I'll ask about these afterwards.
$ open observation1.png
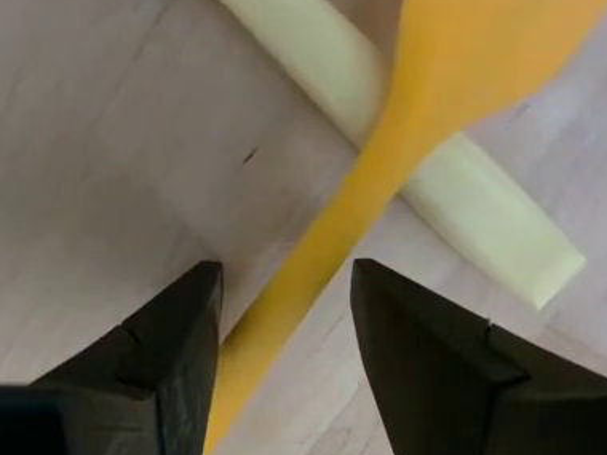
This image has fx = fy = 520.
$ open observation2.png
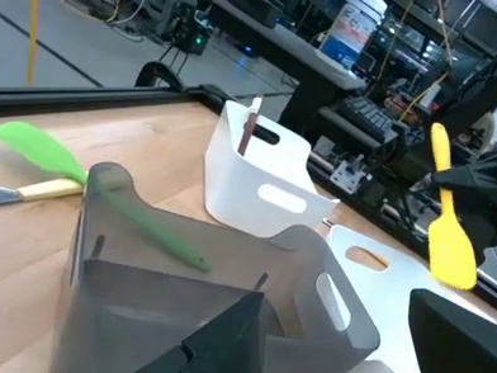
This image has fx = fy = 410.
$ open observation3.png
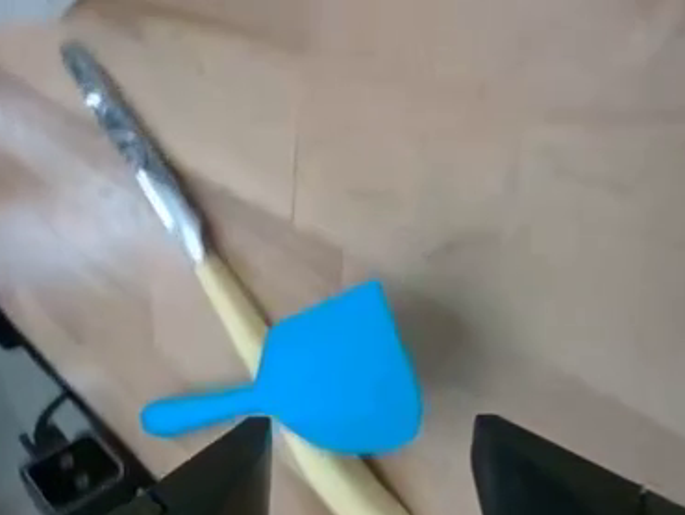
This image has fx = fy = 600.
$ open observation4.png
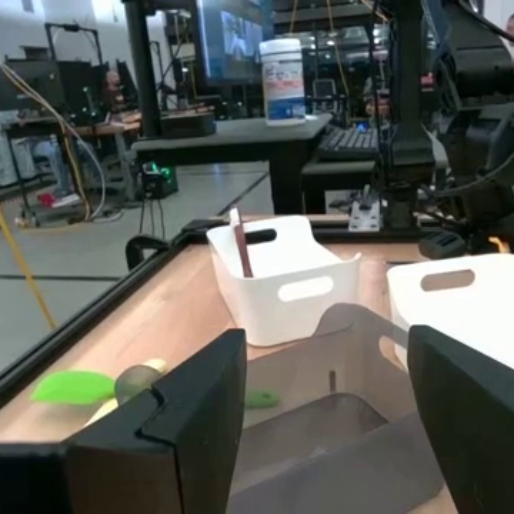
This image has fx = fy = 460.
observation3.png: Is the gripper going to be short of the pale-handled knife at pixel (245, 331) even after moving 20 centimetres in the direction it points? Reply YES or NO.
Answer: NO.
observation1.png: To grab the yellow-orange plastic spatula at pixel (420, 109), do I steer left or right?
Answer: To center on the yellow-orange plastic spatula at pixel (420, 109), the arm must translate right.
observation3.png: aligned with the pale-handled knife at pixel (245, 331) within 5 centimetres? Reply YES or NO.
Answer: YES.
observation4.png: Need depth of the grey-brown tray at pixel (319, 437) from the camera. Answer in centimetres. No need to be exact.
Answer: Along the camera's viewing axis, the grey-brown tray at pixel (319, 437) is 35 centimetres out.
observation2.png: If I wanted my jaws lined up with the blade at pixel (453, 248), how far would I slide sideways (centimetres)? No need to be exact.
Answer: The arm's lateral step to align the jaws with the blade at pixel (453, 248) is 12 centimetres to the right.
